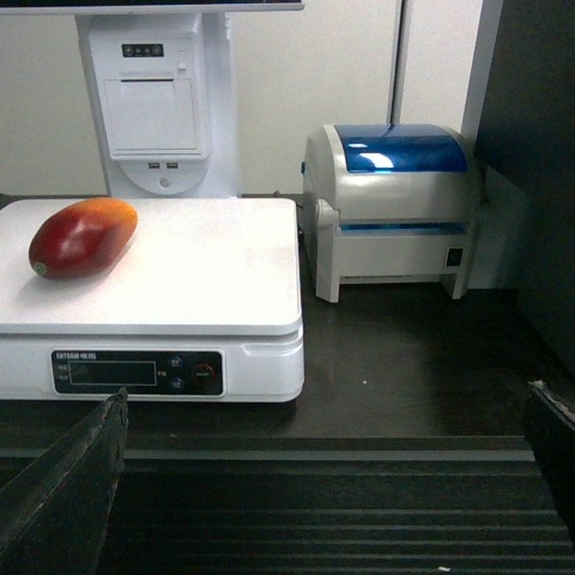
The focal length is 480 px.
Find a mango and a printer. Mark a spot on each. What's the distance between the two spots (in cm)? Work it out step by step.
Mango: at (82, 236), depth: about 38.9 cm
Printer: at (398, 211), depth: about 49.7 cm
Offset in the image plane: about 28.5 cm
Depth offset = 49.7 - 38.9 = 10.8 cm
Straight-line distance = sqrt(offset in the image plane^2 + depth offset^2) = sqrt(28.5^2 + 10.8^2) = 30.5 cm
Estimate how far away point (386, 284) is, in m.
0.588
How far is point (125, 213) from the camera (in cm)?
44.4
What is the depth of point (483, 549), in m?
0.442
